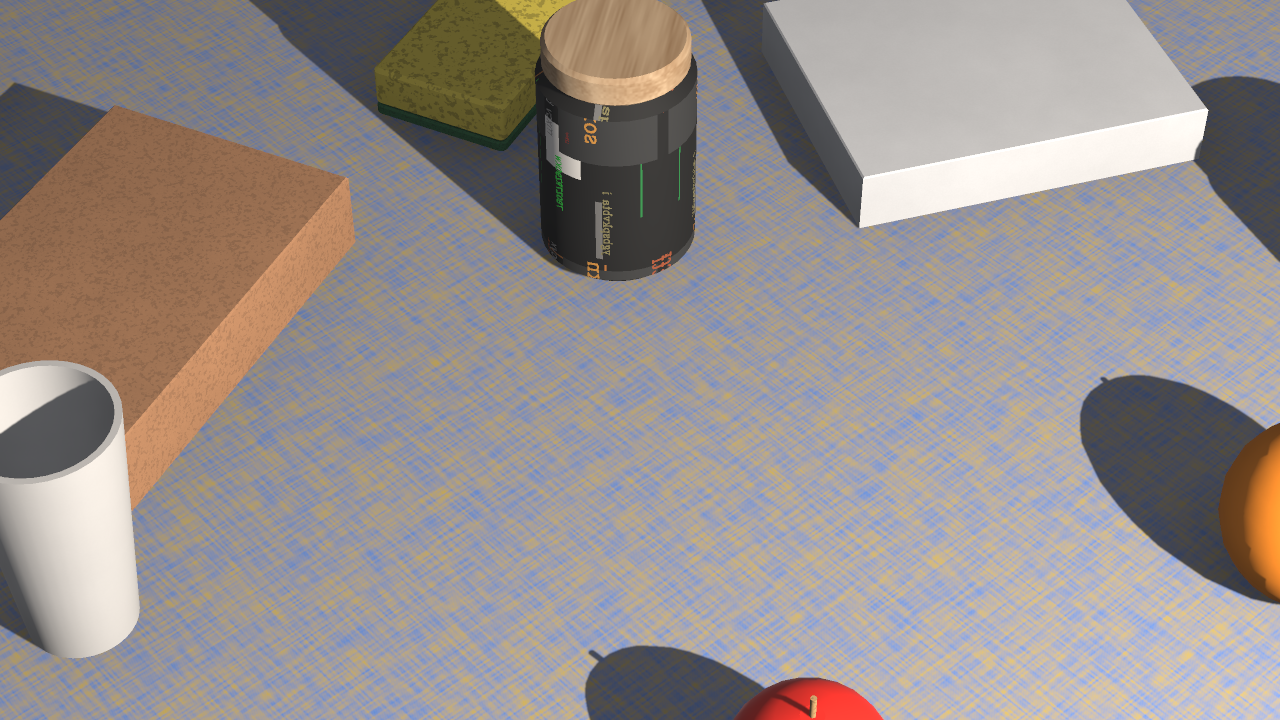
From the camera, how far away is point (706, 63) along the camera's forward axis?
1273 millimetres

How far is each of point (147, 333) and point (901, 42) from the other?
40.9cm

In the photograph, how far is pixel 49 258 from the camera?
1105mm

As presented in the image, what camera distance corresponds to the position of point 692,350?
1.12 m

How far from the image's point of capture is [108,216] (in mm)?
1125

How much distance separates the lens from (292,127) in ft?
4.06

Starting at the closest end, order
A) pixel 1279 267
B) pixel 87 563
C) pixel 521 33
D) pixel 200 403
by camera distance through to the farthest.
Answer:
pixel 87 563 < pixel 200 403 < pixel 1279 267 < pixel 521 33

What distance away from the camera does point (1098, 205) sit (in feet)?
3.91

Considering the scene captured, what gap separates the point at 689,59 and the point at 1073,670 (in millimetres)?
317

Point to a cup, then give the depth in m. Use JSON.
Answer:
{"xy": [68, 510], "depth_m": 0.925}

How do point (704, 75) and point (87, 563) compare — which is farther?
point (704, 75)

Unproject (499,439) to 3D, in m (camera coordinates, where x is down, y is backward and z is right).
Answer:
(0.035, -1.081, -0.062)

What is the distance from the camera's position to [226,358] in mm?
1087

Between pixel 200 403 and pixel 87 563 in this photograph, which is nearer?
pixel 87 563

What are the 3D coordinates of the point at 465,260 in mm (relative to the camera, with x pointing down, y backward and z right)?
(-47, -1165, -83)

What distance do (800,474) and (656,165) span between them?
155 mm

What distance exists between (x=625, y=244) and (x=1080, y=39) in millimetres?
272

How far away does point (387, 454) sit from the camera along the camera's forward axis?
1.07 metres
